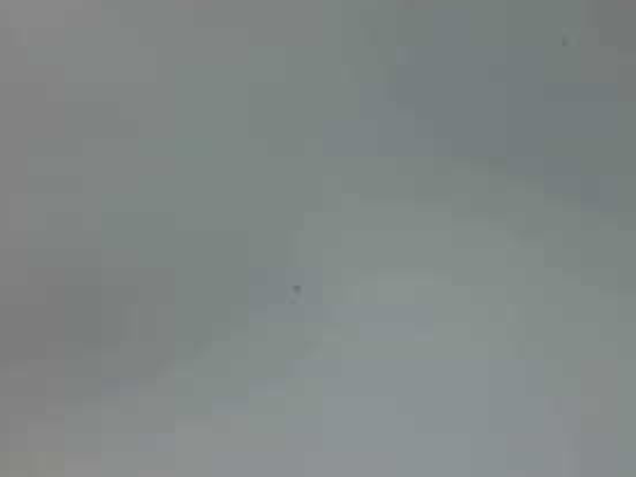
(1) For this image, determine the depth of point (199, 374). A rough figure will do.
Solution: About 38 centimetres.
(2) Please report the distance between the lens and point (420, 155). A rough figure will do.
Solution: It's about 42 centimetres away.
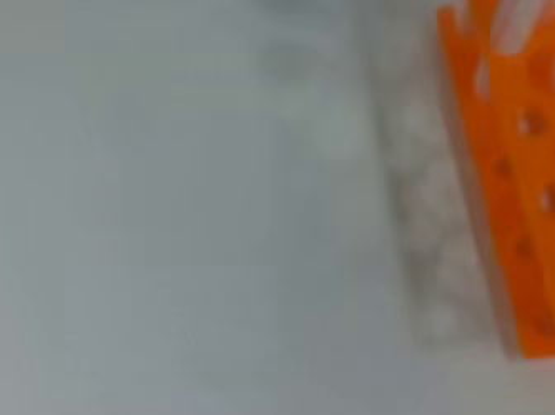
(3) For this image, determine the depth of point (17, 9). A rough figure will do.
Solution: About 45 centimetres.
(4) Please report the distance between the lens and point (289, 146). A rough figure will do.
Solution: It's about 42 centimetres away.
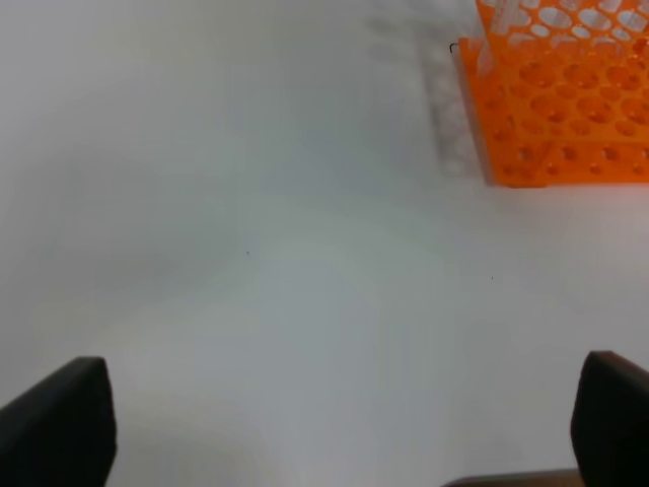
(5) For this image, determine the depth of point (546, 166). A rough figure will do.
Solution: About 44 centimetres.
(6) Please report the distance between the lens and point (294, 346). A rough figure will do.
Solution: It's about 36 centimetres away.
